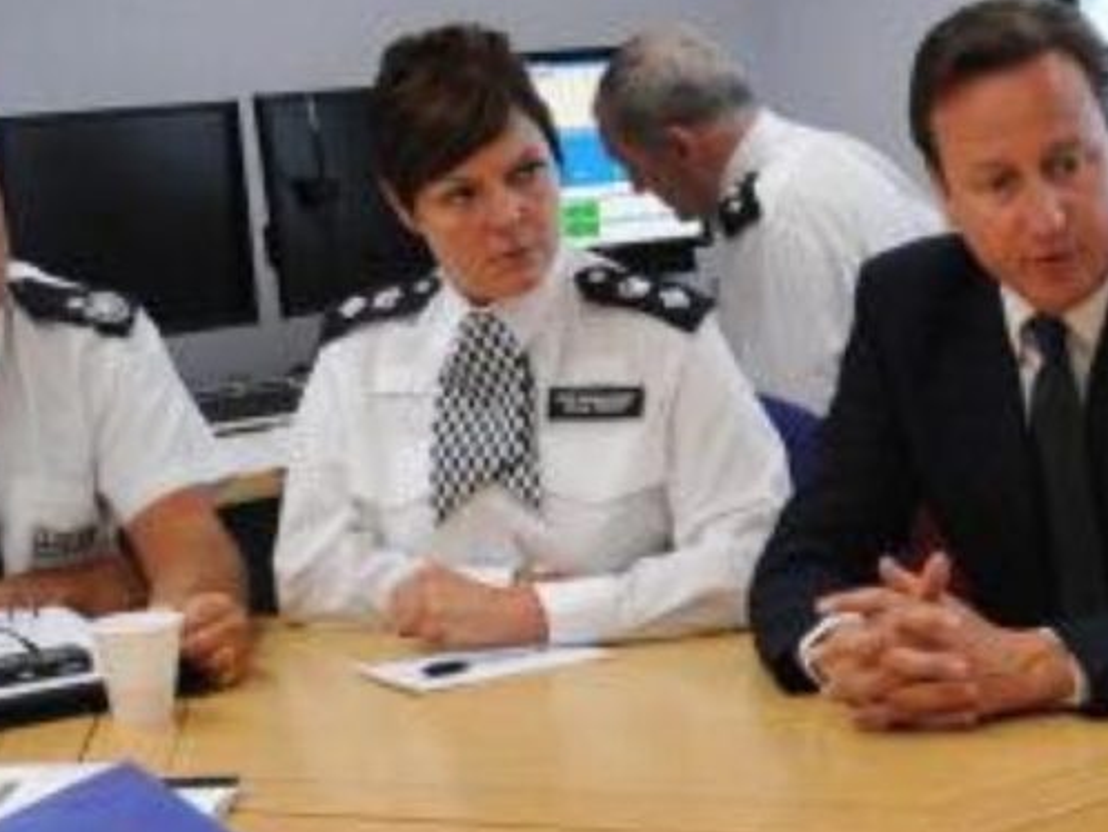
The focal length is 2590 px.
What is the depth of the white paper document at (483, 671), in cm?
274.2
